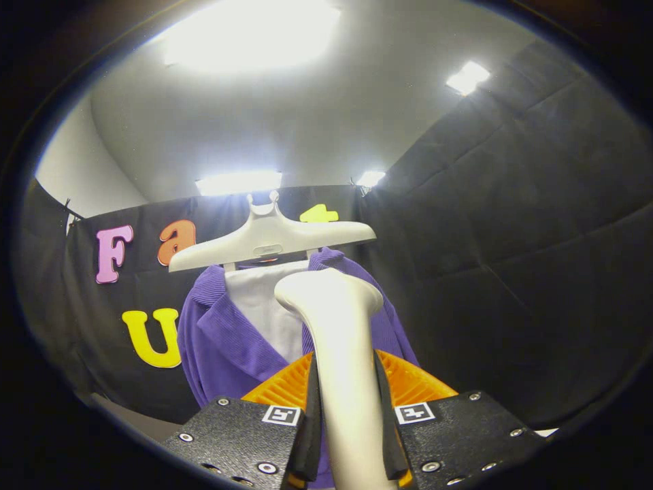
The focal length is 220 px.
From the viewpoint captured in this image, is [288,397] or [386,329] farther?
[386,329]

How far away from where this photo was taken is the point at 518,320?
0.389 metres

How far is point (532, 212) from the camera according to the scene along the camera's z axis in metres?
0.368

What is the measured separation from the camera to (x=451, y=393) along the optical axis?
0.067 meters

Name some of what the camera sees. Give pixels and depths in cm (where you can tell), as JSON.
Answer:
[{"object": "white hanger", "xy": [271, 238]}, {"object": "purple corduroy jacket", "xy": [224, 340], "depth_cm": 25.0}, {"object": "white garment steamer", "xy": [339, 340], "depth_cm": 12.2}]

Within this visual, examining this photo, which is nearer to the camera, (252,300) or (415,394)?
(415,394)

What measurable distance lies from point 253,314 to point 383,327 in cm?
19.6

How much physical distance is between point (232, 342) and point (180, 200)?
1049 mm

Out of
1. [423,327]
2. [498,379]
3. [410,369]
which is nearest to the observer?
[410,369]

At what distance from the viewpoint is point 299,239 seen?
37.8cm

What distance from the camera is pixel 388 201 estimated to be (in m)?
1.076

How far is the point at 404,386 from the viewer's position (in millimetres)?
83

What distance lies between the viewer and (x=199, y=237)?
2.988 feet

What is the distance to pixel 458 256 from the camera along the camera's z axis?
62.6 cm

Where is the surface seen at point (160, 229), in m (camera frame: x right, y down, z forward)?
(-0.811, -0.099, 0.866)

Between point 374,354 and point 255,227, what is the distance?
31.6cm

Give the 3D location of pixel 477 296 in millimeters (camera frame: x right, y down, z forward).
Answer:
(446, 172, 534)

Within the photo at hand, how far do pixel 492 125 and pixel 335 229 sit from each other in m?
0.623
